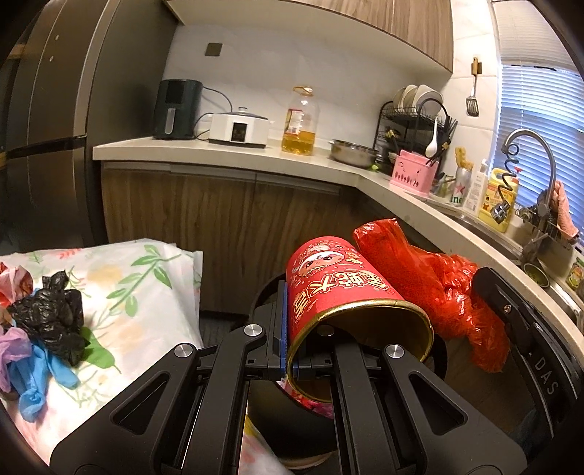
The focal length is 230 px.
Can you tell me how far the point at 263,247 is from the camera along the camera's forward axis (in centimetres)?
80.9

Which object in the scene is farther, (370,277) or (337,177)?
(337,177)

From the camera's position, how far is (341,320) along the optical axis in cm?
11.3

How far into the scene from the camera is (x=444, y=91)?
0.84 meters

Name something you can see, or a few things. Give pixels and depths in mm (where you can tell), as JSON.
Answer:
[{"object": "red paper tub", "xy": [339, 292], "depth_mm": 80}, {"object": "floral cloth", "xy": [146, 278], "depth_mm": 301}, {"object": "black bag wad", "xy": [51, 314]}, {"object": "blue glove", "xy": [44, 373]}]

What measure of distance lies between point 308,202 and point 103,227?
839 mm

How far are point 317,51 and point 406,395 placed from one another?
1415mm

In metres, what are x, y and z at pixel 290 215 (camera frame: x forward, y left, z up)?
(0.770, -0.004, 0.061)

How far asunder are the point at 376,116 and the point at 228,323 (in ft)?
4.67

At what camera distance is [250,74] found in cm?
97.4

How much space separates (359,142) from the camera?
122.6 cm

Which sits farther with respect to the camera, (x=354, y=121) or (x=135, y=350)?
(x=354, y=121)

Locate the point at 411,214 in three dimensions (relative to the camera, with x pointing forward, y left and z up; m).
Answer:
(0.434, -0.267, 0.041)

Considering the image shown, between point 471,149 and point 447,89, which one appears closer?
point 471,149

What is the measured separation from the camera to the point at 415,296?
113mm

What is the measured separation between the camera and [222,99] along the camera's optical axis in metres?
1.00

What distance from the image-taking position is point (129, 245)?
366 mm

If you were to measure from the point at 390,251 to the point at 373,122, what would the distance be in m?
1.34
